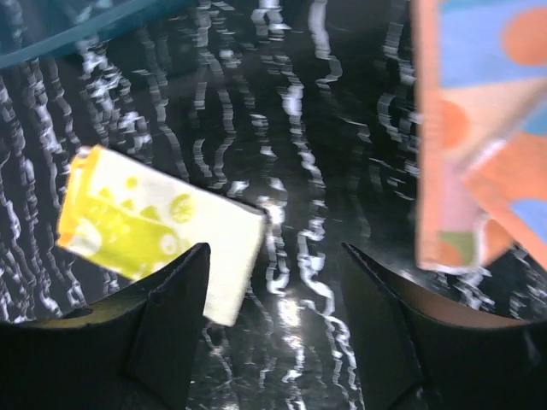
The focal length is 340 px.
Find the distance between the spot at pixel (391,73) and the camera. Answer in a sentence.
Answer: The spot at pixel (391,73) has a depth from the camera of 28.5 centimeters.
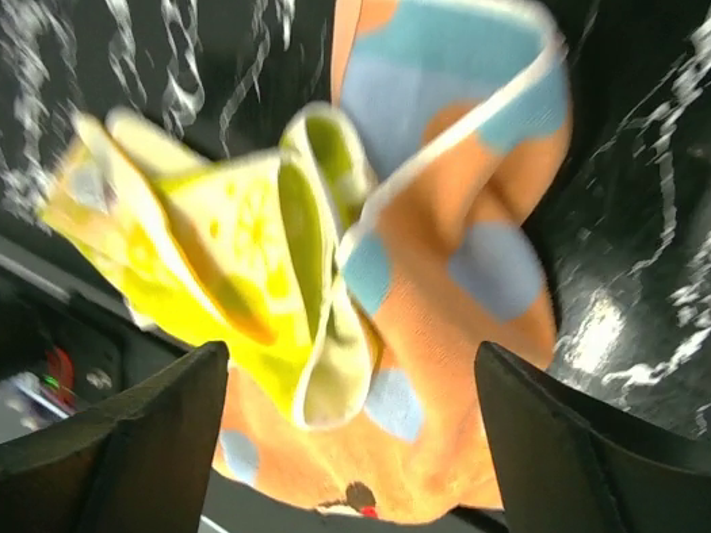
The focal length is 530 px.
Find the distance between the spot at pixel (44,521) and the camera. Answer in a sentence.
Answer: The spot at pixel (44,521) has a depth from the camera of 6.2 centimeters.
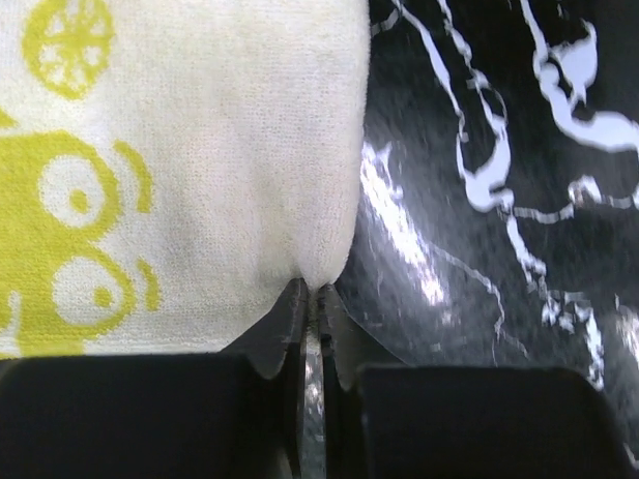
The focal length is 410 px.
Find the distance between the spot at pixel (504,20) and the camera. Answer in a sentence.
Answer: The spot at pixel (504,20) has a depth from the camera of 13.5 centimeters.
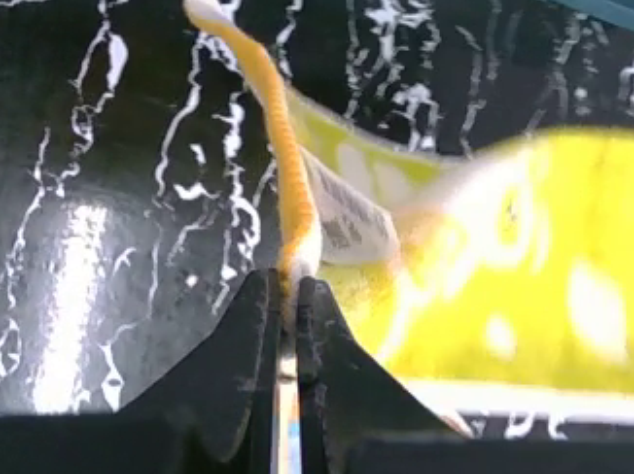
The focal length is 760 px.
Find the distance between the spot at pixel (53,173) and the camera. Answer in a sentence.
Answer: The spot at pixel (53,173) has a depth from the camera of 36.6 centimeters.
